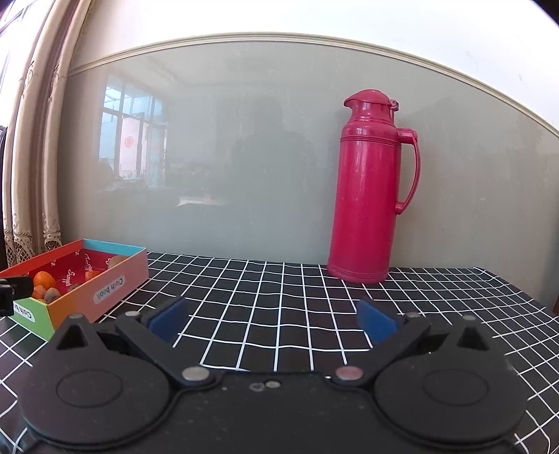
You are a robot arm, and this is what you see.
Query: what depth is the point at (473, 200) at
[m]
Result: 0.560
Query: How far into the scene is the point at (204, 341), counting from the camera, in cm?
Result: 28.4
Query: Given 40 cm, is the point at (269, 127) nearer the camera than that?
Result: No
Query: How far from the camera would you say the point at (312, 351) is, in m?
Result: 0.280
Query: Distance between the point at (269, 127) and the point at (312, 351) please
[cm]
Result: 47.4
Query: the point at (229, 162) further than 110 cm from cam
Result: No
